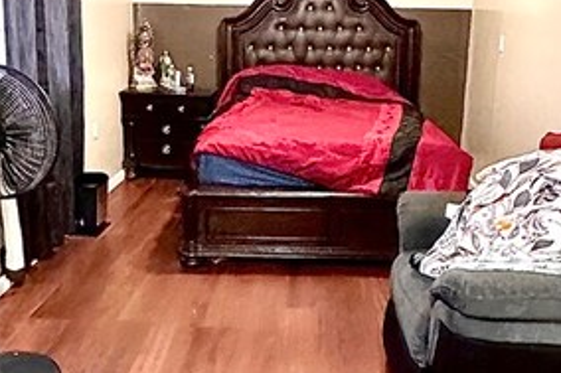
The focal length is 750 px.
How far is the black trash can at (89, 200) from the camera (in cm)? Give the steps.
Endpoints: (92, 171), (91, 237)
True span ≈ 37.1 cm
Span in the image = √((92 − 91)² + (237 − 171)²) = 66 px
Distance from the camera = focal length × true span / span in the image = 750 × 37.1 / 66 = 421.6 cm
